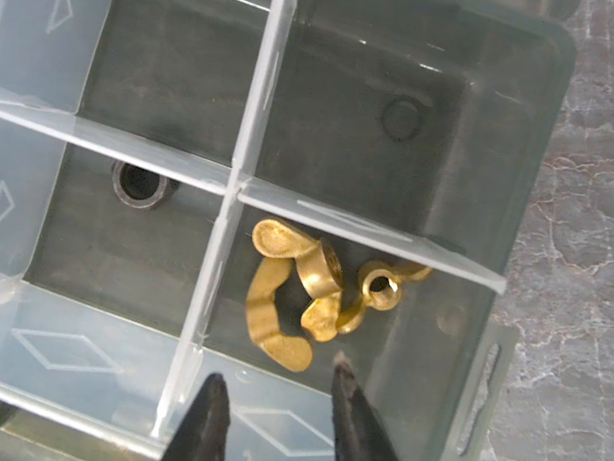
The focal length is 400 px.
> Put a dot at the midpoint of the black nut @ [134, 186] and the brass wing nuts @ [321, 275]: is the brass wing nuts @ [321, 275] to the dot's right or left?
right
> Someone meant to say 'the left one' of the black nut @ [134, 186] and the brass wing nuts @ [321, 275], as the camera sees them, but said 'the right one' by mistake. Which did they intend, the black nut @ [134, 186] or the brass wing nuts @ [321, 275]?
the black nut
